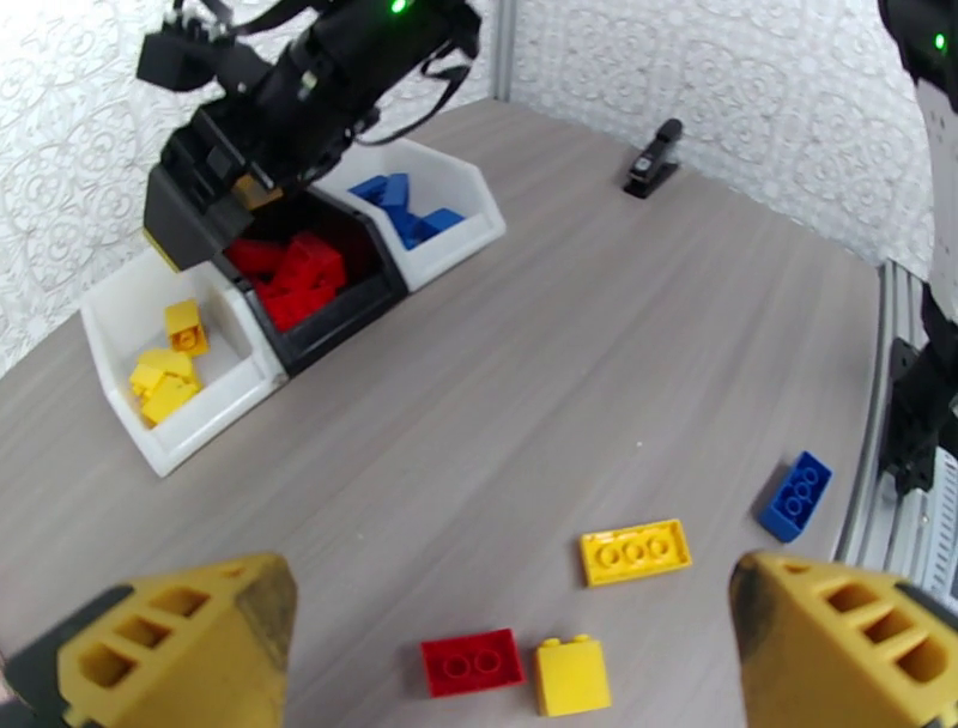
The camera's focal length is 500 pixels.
### Hit the yellow brick at (650, 550) from its right side, as seen in the image: would it move toward the picture's middle?
yes

### Poking the yellow brick at (650, 550) so it moves away from the image's vertical centre line: right or left side?
left

